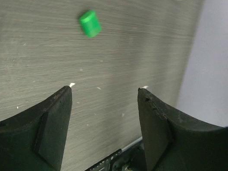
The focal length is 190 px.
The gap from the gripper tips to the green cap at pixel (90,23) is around 140 mm.
